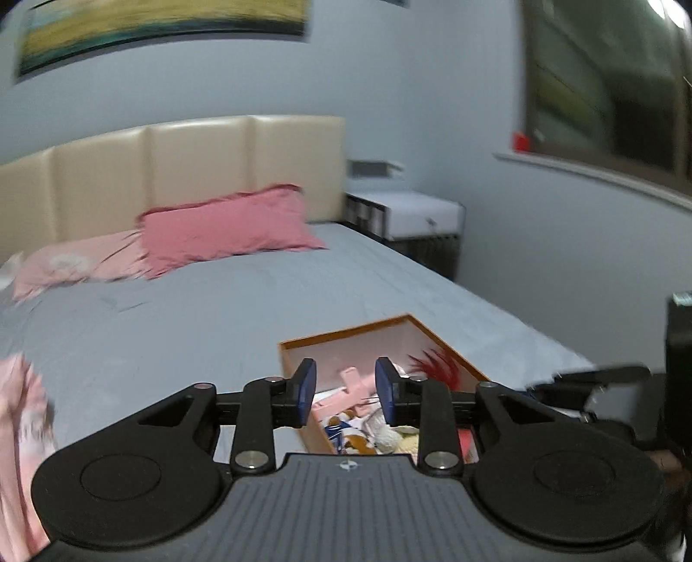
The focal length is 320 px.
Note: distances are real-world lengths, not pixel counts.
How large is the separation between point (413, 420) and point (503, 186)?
1415 mm

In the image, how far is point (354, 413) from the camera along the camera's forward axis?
1.285 ft

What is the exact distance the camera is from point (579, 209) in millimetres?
965

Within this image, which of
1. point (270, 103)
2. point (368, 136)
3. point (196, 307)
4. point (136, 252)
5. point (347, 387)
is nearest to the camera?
point (347, 387)

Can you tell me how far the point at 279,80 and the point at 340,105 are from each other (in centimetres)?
29.9

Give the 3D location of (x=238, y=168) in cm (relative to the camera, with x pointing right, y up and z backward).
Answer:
(-43.0, 48.4, -111.3)

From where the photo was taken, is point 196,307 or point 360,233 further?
point 360,233

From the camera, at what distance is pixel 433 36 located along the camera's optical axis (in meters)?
1.249

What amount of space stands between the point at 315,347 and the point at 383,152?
1275mm

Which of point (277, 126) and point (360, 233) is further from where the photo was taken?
point (360, 233)

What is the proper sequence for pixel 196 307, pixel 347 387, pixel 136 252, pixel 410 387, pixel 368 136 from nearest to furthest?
1. pixel 410 387
2. pixel 347 387
3. pixel 196 307
4. pixel 136 252
5. pixel 368 136

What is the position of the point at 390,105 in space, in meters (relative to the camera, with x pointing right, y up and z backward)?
(0.192, 0.903, -1.333)

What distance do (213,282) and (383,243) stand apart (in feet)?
2.314

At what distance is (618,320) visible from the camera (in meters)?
0.887

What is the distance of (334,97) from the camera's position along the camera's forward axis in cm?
121.0

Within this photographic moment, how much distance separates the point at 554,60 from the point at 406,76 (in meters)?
0.734

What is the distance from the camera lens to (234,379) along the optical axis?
0.472 metres

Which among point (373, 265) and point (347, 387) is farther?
point (373, 265)

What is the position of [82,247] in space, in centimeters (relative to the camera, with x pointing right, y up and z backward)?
(-92.8, 16.3, -81.2)

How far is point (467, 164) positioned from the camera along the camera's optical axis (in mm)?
1392

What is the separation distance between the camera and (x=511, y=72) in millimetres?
1052

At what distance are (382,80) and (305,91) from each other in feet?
1.280

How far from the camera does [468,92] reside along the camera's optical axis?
1.280m
